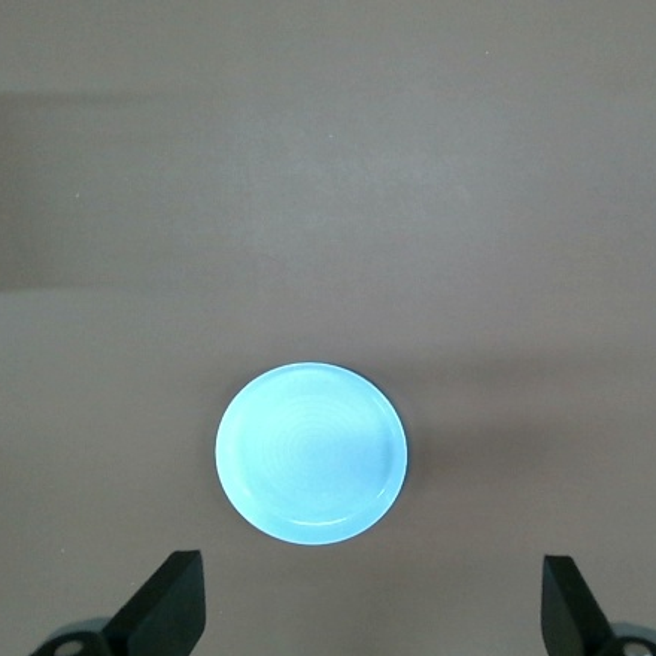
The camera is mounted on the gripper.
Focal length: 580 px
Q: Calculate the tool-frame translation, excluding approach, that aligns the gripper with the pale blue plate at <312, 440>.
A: It's 8.9 centimeters to the left and 6.7 centimeters down.
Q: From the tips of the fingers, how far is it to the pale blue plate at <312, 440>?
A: 42.0 centimeters, roughly.
